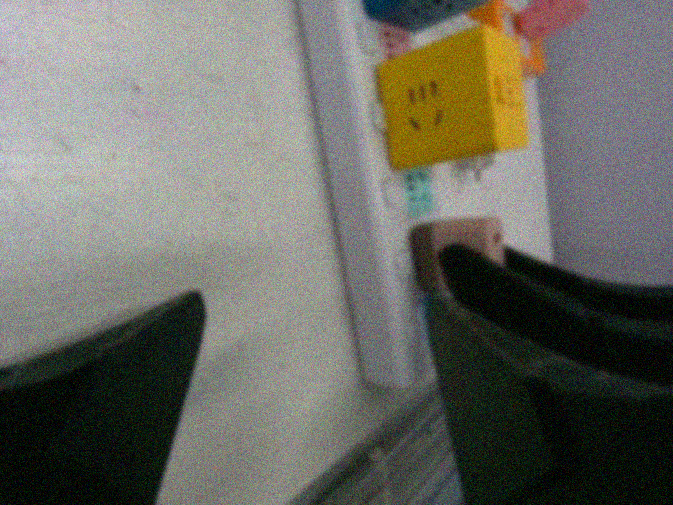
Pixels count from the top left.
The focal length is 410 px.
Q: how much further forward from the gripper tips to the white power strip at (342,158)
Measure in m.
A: That'd be 0.105 m.
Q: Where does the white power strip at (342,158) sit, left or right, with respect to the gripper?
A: Right, as far as I can tell.
